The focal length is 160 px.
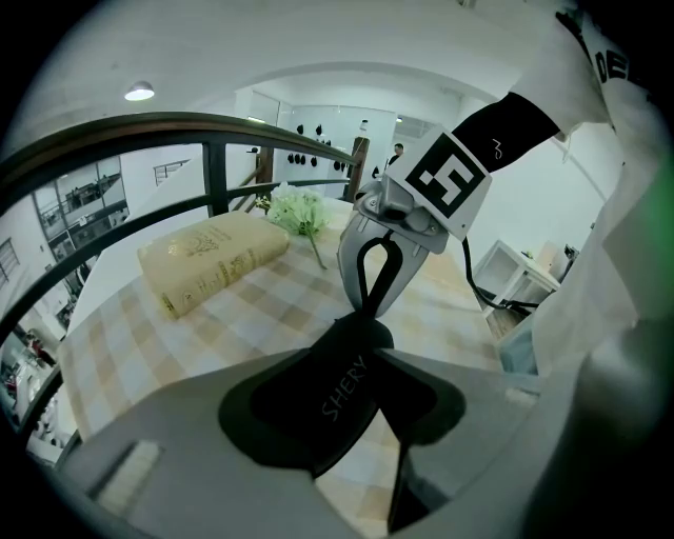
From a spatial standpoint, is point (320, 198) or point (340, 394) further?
point (320, 198)

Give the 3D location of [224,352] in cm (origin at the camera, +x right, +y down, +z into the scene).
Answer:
(-11.4, 8.1, 13.1)

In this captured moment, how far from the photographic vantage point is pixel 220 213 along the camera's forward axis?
413mm

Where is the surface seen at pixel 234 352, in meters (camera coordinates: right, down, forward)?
(-0.105, 0.081, 0.134)

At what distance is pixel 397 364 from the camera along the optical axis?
2.87 inches

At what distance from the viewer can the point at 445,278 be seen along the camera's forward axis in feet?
1.09

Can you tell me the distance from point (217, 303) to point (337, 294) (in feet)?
0.54

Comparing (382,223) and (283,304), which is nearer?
(382,223)

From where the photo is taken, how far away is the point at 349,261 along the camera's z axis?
0.524 feet

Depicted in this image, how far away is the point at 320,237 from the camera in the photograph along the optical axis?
37.4cm

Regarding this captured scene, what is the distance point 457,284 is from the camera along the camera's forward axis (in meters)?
0.32

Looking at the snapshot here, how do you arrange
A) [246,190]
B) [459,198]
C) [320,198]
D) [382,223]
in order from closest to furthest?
1. [459,198]
2. [382,223]
3. [320,198]
4. [246,190]

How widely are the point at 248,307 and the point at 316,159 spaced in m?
4.15

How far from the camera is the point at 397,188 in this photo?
4.59 inches

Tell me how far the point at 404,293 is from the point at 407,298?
0.041 feet

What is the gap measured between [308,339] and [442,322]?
0.20 meters

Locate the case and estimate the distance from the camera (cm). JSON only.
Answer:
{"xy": [339, 398], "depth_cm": 8.5}

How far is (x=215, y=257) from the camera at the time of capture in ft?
0.59
